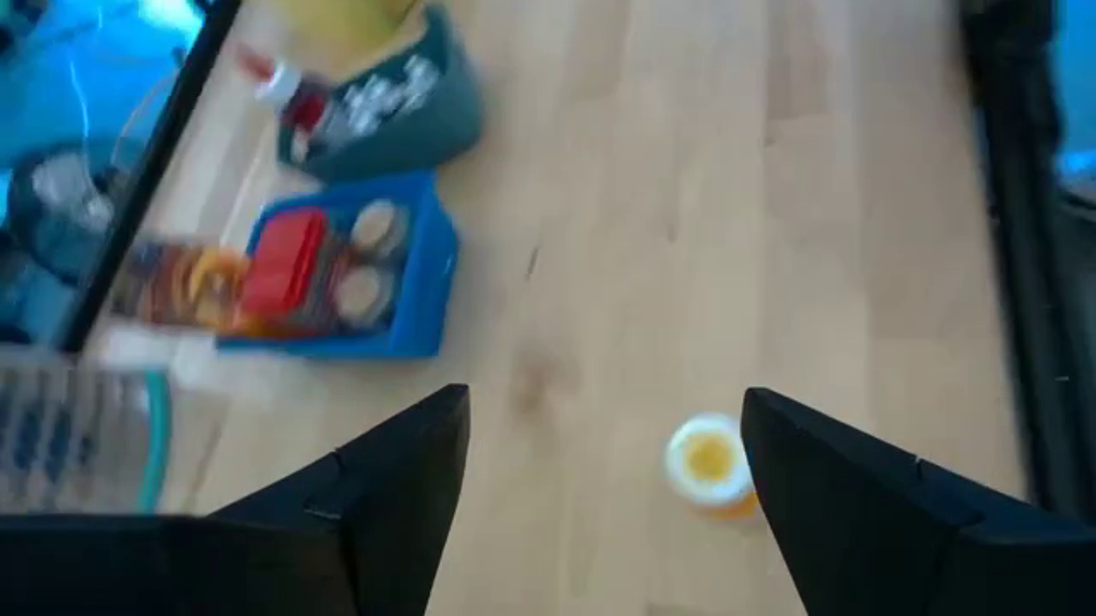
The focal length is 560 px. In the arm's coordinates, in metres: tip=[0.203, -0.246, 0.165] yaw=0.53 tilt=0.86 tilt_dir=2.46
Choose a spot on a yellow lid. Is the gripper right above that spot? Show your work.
Yellow lid: pixel (709, 462)
Going straight down, the gripper lands at: (677, 471)
Offset right in the image ≈ 0.010 m
Offset up in the image ≈ 0.002 m
Image right, in the arm's axes = (cos(yaw), sin(yaw)) = (cos(0.53), sin(0.53)) = (0.863, 0.506)
Image up, in the arm's axes = (-sin(yaw), cos(yaw)) = (-0.506, 0.863)
Move = offset right · image right + offset up · image up = 0.010 · (0.863, 0.506) + 0.002 · (-0.506, 0.863) = (0.008, 0.007) m
New position = tip + move = (0.203, -0.246) + (0.008, 0.007) = (0.211, -0.239) m
Distance to move = √(0.008² + 0.007²) = 0.011 m
Lined up (within 0.02 m)? 0.011 < 0.02, so yes
